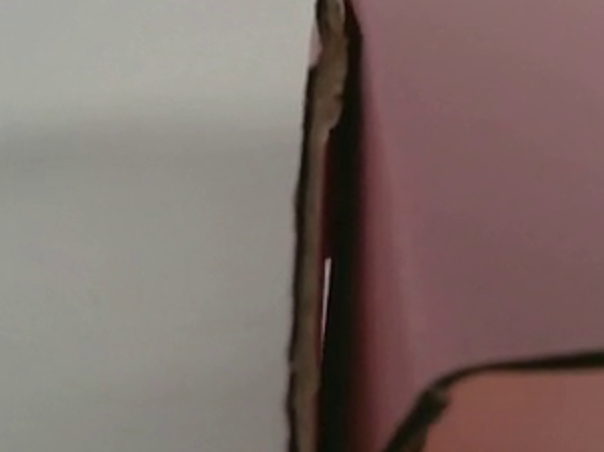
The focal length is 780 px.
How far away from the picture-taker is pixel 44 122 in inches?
10.56

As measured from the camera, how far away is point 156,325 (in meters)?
0.220

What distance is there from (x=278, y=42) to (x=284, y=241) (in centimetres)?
9.2

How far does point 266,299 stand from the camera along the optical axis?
224mm

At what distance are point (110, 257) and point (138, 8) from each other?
118 mm

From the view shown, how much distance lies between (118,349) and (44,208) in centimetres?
5.8

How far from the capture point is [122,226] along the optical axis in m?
0.242

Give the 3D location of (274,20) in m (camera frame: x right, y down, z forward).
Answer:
(-0.011, -0.079, 0.300)

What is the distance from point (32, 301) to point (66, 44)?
11.2 centimetres

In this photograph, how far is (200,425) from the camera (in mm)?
203

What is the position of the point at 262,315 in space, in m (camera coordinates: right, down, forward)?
(-0.011, 0.025, 0.221)

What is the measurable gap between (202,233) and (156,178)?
0.028m

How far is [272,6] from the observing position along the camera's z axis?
305 millimetres

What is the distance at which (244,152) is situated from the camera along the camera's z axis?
0.259m

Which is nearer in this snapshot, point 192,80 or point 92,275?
point 92,275

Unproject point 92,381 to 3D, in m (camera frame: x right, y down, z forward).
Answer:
(-0.056, 0.041, 0.211)

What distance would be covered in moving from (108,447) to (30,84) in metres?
0.142

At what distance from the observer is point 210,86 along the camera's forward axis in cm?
27.9

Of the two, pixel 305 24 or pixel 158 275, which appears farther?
pixel 305 24

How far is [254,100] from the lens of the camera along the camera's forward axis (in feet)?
0.900
